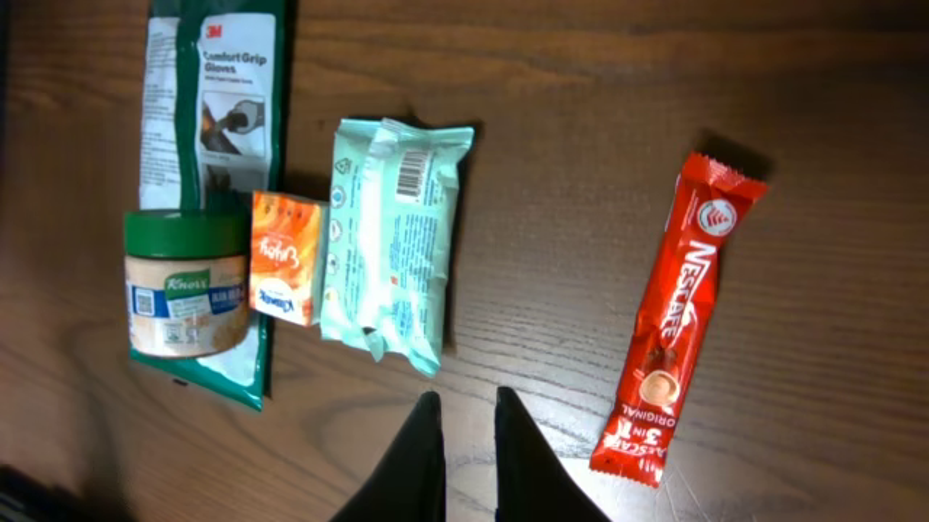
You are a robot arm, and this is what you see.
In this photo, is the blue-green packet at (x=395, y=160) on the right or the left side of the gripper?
Left.
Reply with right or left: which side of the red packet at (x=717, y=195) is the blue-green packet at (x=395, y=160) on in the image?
Left.
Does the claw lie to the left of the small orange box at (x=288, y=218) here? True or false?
False.
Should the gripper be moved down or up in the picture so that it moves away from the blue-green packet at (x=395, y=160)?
Down.
